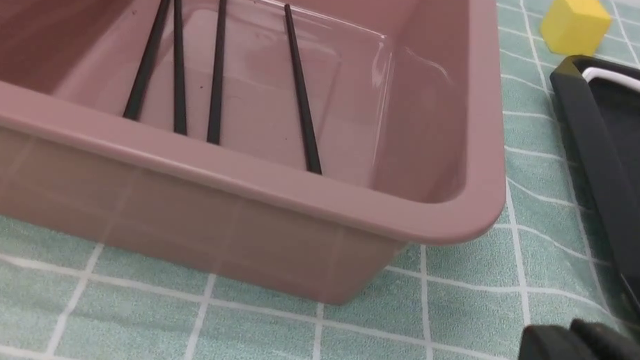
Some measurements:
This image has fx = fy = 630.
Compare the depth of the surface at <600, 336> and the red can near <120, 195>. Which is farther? The camera can't see the red can from here.
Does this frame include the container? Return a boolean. True
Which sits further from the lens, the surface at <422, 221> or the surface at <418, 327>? The surface at <418, 327>
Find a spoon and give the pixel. I'd need a view that shows the spoon, and this one doesn't.
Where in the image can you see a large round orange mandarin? I can't answer that: there isn't a large round orange mandarin in the photo.
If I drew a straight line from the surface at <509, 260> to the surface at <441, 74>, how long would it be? 3.8 inches
